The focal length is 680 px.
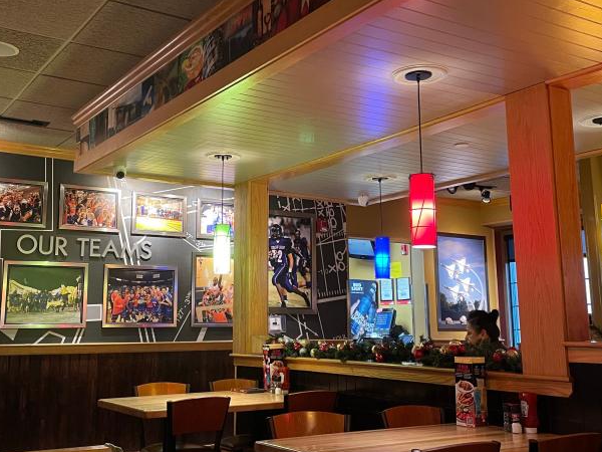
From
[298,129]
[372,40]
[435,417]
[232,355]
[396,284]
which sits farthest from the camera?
[396,284]

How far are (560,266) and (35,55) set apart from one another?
3627 millimetres

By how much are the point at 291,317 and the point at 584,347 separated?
4642mm

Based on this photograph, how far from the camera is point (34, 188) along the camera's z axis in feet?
22.4

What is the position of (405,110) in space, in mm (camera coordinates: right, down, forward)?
(665, -733, 4372)

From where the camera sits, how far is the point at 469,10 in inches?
115

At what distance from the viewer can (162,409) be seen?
4.28 meters

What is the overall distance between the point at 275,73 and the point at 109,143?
84.4 inches

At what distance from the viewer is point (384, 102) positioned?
419cm

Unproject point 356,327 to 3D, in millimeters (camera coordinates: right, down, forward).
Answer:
(684, 1258, 8594)

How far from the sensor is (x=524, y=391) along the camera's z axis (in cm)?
369

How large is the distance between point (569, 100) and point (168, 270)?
188 inches

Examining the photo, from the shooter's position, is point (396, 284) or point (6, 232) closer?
point (6, 232)

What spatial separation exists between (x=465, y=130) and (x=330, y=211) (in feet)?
11.7

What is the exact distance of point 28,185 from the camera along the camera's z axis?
6786 mm

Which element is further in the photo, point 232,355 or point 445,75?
point 232,355

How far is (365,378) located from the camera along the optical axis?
4742 millimetres

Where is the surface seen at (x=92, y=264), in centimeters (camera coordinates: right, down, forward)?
(-216, 40, 700)

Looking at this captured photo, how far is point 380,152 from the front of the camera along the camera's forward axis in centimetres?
563

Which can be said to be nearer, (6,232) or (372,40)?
(372,40)

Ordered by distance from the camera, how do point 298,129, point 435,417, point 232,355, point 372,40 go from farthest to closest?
point 232,355
point 298,129
point 435,417
point 372,40

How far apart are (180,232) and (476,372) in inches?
177

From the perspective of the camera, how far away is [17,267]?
6.59 metres
